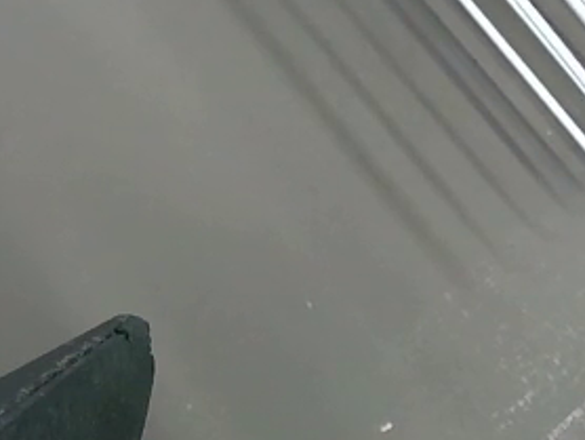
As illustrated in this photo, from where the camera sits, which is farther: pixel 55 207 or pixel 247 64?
pixel 247 64

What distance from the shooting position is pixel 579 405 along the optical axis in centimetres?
28.6

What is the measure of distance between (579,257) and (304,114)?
0.384ft

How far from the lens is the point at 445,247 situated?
11.69 inches

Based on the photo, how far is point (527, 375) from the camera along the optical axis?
0.287 meters

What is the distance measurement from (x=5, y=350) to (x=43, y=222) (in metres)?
0.043

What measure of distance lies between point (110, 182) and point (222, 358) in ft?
0.234

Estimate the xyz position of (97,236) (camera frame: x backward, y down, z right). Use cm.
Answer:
(-28.1, 0.6, -6.4)

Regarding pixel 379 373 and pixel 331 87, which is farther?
pixel 331 87

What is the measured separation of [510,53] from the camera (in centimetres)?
32.3

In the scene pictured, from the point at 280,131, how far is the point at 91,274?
8.3 centimetres

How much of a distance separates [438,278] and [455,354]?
0.091ft

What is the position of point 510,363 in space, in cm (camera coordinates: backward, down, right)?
(-28.7, 5.1, 7.8)

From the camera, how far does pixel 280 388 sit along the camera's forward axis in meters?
0.274

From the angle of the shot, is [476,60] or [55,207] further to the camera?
[476,60]

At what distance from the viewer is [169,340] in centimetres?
27.4

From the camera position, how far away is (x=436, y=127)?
12.23 inches

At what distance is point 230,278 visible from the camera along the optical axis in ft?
0.929

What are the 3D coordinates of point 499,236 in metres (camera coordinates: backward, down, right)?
(-0.301, 0.006, 0.077)

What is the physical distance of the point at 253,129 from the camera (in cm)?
30.1

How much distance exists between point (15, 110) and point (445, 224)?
0.155m
